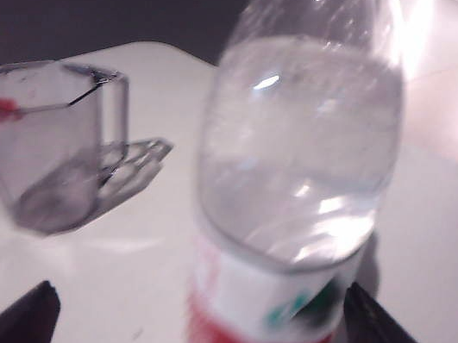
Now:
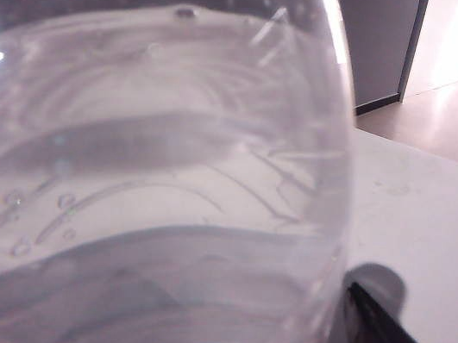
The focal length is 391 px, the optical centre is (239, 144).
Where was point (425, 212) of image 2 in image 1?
[401, 185]
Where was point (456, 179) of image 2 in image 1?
[423, 161]
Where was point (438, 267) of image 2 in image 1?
[413, 224]
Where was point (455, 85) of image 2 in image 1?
[409, 84]
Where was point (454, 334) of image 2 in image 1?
[427, 269]
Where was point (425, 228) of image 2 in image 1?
[402, 197]
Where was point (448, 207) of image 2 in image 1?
[418, 181]
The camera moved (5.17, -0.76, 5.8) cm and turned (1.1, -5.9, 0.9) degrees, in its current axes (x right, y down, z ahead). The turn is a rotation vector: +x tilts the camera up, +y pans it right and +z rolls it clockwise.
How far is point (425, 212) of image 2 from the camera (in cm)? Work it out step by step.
In image 1: (401, 185)
Lens distortion: small
With the camera's turn undone = (401, 185) rotated by (-1.1, 5.9, -0.9) degrees = (452, 192)
Shift in x = 452 - 425 = 27 px
Pixels from centre = 452 - 239 = 213 px
Depth = (focal length * move right - pixels from centre * move ahead) / shift = (391 * 5.17 - 213 * 5.8) / 27 = (2021.47 - 1235.4) / 27 = 786.07 / 27 = 29.1 cm
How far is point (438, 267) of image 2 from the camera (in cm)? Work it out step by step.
In image 1: (413, 224)
Lens distortion: small
With the camera's turn undone = (413, 224) rotated by (-1.1, 5.9, -0.9) degrees = (466, 233)
Shift in y = 233 - 267 = -34 px
Pixels from centre = 233 - 144 = 89 px
Depth = (focal length * move down - pixels from centre * move ahead) / shift = (391 * (-0.76) - 89 * 5.8) / (-34) = (-297.16 - 516.2) / (-34) = -813.36 / (-34) = 23.9 cm
